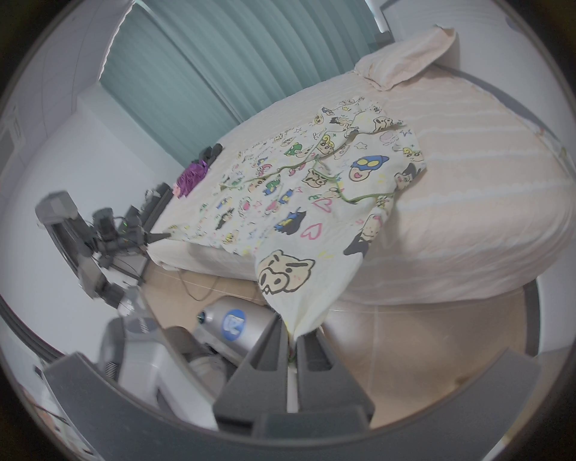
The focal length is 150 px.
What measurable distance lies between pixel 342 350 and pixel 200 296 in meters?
0.935

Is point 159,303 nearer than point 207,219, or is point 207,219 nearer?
point 207,219

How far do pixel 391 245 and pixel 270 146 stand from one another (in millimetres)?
467

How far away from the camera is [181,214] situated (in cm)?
63.2

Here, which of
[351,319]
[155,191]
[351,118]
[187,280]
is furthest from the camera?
[155,191]

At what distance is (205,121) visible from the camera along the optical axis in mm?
1611

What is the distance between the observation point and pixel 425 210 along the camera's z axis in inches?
5.82

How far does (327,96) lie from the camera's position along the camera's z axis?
1.807ft

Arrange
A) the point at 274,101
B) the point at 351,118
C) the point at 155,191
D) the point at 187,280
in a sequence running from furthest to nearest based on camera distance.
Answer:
the point at 155,191, the point at 274,101, the point at 187,280, the point at 351,118

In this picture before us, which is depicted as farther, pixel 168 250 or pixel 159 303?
pixel 159 303

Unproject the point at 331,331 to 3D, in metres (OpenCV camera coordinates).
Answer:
(0.154, 0.350, 0.473)

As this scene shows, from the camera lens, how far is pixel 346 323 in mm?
465

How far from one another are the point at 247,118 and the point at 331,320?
2086 millimetres

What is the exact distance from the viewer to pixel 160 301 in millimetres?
1220

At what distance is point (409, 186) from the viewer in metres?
0.171

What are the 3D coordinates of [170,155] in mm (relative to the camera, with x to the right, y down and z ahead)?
(-2035, -1298, 2114)

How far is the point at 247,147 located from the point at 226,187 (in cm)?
29.4

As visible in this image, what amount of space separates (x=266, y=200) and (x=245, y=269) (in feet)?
0.585

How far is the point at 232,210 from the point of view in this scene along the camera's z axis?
0.360m

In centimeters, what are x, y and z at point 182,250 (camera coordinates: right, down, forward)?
(-37.1, 6.8, 47.9)

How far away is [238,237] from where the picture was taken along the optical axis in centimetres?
29.4

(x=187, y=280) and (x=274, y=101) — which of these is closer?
(x=187, y=280)

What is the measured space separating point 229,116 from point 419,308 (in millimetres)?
2321
